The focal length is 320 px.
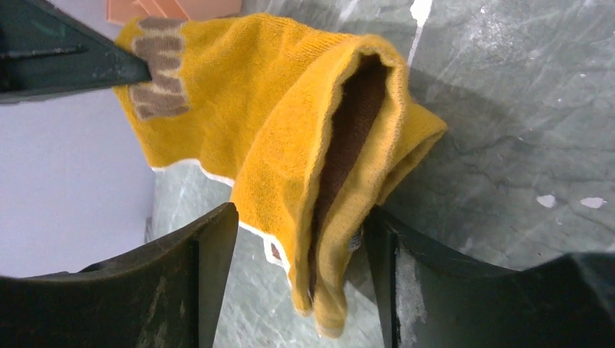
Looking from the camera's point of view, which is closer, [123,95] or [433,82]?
[433,82]

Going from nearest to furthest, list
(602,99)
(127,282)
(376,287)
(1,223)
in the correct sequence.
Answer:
(127,282) < (602,99) < (376,287) < (1,223)

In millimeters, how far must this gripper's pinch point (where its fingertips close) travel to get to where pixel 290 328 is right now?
108

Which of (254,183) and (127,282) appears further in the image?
(254,183)

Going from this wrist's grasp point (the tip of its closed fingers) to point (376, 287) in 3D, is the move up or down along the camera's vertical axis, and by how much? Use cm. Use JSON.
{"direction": "down", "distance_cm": 2.7}

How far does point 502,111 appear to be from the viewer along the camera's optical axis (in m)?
0.108

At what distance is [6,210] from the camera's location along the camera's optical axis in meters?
0.515

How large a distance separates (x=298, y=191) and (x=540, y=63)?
0.096 metres

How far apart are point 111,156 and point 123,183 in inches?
2.25

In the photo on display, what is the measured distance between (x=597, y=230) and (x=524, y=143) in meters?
0.032

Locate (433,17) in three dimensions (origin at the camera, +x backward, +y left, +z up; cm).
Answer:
(-13.0, -5.0, 6.4)

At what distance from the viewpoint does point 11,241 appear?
535 millimetres

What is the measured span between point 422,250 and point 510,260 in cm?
4.1

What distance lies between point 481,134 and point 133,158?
62.3 cm

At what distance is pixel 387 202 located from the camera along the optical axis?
0.484ft

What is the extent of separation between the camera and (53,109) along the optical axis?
1.629 feet

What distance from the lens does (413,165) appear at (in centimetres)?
12.8

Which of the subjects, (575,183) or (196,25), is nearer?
(575,183)

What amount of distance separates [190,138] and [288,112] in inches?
5.05

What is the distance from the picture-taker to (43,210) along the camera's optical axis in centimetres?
54.4

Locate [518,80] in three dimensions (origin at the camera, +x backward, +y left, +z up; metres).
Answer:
(-0.104, -0.069, 0.031)

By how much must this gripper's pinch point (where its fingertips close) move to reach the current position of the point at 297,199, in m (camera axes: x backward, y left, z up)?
(0.015, 0.001, 0.007)

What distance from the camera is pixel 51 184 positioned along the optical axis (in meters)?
0.535

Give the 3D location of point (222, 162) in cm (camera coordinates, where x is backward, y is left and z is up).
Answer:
(-24.5, 7.1, 0.8)

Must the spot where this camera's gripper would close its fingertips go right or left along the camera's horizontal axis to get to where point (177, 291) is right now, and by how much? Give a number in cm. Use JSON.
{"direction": "left", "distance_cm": 3.1}

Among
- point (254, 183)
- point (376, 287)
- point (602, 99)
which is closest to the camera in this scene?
point (602, 99)

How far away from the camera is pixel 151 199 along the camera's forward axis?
0.639 m
